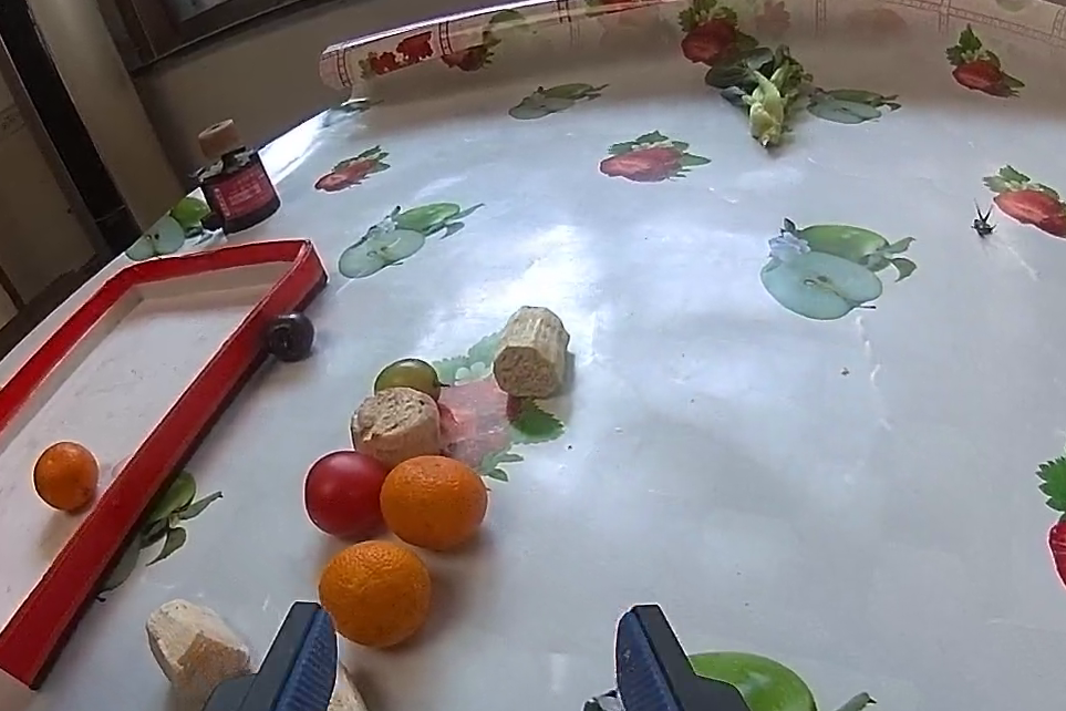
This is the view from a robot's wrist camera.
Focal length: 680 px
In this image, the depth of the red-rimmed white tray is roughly 15.9 inches.
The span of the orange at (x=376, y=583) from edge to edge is 1.4 inches.
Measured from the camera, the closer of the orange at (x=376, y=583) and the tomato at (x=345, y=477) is the orange.
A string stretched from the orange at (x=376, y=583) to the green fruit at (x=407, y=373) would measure 4.3 inches.
